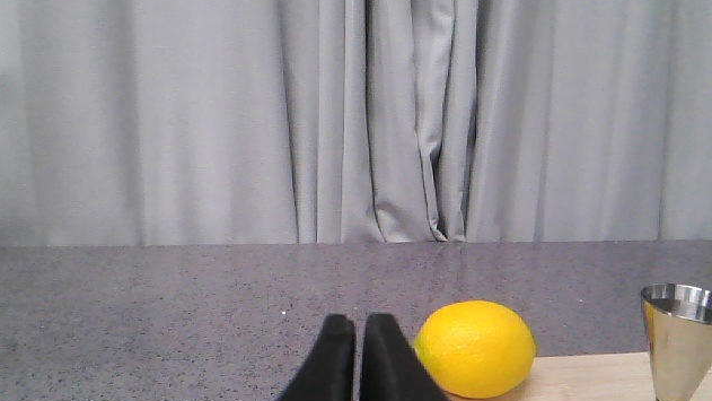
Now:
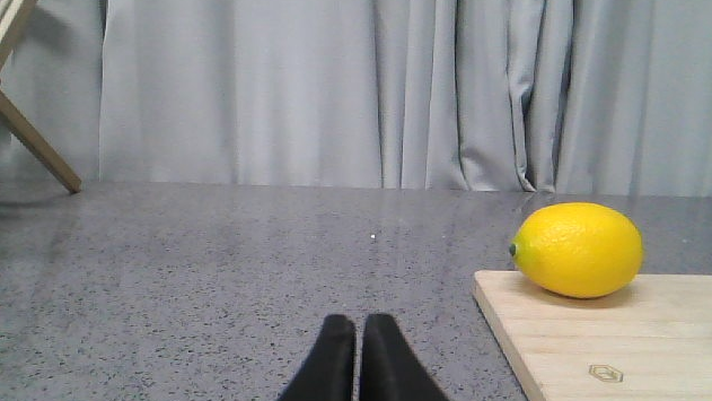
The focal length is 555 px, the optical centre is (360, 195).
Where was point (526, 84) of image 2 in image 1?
[434, 141]
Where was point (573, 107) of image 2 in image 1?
[480, 162]
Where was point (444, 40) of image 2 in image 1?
[354, 99]
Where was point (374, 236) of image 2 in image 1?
[284, 313]
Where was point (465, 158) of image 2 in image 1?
[379, 210]
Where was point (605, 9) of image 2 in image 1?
[506, 70]
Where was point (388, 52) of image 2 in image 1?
[300, 109]
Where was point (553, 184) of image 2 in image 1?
[463, 234]
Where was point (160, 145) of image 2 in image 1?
[57, 208]
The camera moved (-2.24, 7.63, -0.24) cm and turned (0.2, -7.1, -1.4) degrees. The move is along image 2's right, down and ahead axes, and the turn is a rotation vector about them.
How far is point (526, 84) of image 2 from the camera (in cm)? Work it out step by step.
In image 1: (434, 141)
Lens distortion: small
Corrected for the turn = (434, 141) rotated by (-0.2, 7.1, 1.4) degrees = (507, 144)
Disparity in y = 144 - 84 = 60 px
Pixels from centre = 144 - 195 = -51 px
Depth = (focal length · move down - pixels from centre · move ahead) / disparity = (555 · 7.63 - (-51) · (-0.24)) / 60 = (4234.65 - 12.24) / 60 = 4222.41 / 60 = 70.4 cm
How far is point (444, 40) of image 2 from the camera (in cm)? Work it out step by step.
In image 1: (354, 99)
Lens distortion: small
Corrected for the turn = (354, 99) rotated by (-0.2, 7.1, 1.4) degrees = (425, 101)
Disparity in y = 101 - 40 = 61 px
Pixels from centre = 101 - 195 = -94 px
Depth = (focal length · move down - pixels from centre · move ahead) / disparity = (555 · 7.63 - (-94) · (-0.24)) / 61 = (4234.65 - 22.56) / 61 = 4212.09 / 61 = 69.1 cm
